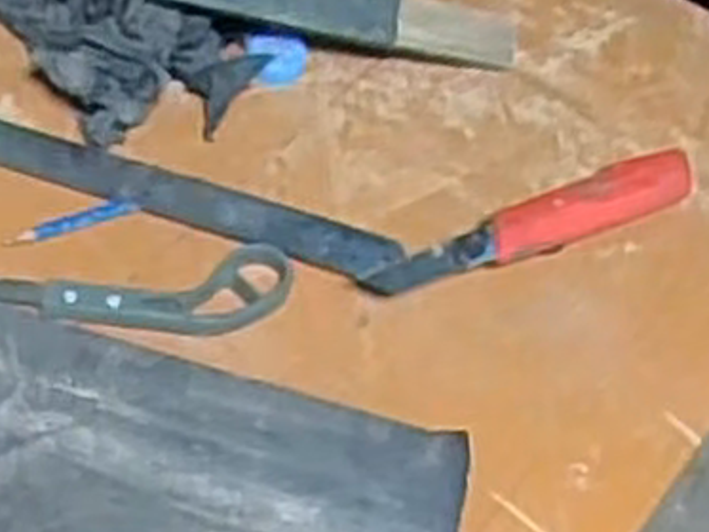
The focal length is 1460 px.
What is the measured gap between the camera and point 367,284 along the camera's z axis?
68.9 cm

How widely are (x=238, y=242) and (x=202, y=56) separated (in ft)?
0.377

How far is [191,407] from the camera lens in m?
0.641

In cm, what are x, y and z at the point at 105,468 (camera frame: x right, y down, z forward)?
(-10.6, 8.7, 61.5)

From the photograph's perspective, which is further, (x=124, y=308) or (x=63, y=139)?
(x=63, y=139)

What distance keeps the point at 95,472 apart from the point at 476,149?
27.5 cm

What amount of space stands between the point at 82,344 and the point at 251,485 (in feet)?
0.339

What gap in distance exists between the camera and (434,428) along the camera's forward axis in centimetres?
66.0

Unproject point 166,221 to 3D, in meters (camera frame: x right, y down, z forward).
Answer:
(-0.091, -0.022, 0.700)

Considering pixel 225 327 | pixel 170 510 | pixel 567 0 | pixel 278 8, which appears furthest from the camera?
pixel 567 0

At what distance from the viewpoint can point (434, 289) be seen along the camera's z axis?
697 millimetres

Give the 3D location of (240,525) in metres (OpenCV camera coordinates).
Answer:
(-0.047, 0.109, 0.605)

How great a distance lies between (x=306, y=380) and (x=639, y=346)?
6.27 inches

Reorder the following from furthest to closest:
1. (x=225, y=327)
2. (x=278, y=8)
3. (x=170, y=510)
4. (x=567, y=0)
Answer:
(x=567, y=0) → (x=278, y=8) → (x=225, y=327) → (x=170, y=510)

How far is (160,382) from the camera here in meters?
0.647

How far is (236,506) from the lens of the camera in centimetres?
61.1

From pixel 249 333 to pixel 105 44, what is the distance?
167 mm

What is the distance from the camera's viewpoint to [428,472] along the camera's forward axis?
0.639m

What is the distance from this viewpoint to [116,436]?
626 millimetres

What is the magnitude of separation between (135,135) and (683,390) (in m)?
0.290

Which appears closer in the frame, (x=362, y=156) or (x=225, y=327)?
(x=225, y=327)

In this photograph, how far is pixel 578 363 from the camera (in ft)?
2.284

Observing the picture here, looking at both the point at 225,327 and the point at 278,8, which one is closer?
the point at 225,327
